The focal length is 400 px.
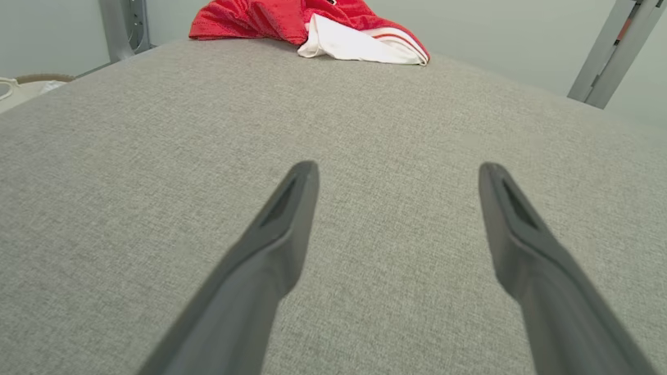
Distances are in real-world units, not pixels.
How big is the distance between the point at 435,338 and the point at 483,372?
0.089ft

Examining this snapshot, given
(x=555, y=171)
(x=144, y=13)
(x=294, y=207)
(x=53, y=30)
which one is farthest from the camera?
(x=144, y=13)

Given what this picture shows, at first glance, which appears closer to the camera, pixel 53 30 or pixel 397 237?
pixel 397 237

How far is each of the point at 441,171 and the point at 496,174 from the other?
0.642 feet

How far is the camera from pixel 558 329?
0.06 meters

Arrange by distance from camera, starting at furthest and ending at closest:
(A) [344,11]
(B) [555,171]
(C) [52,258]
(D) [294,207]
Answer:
(A) [344,11], (B) [555,171], (C) [52,258], (D) [294,207]

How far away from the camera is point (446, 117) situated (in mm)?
346

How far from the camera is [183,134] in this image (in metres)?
0.29

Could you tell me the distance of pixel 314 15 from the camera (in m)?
0.42

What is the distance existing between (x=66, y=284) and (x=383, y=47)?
13.82 inches

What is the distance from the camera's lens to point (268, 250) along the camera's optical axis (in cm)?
8.1

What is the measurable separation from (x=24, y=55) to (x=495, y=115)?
2.543ft

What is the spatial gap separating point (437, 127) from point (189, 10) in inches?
31.47

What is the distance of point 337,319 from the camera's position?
20.5 cm

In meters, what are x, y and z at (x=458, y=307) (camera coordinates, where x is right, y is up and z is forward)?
(0.067, -0.064, 0.212)

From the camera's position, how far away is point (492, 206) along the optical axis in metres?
0.09

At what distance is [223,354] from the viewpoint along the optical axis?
0.213 feet

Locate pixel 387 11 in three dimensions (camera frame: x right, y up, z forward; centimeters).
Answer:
(10.6, 34.8, 75.2)

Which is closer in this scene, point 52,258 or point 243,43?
point 52,258

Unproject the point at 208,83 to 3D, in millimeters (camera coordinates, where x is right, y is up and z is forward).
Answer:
(-104, 88, 344)

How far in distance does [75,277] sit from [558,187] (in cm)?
31.0

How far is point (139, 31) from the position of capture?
0.91 m

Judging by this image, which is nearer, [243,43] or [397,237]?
[397,237]
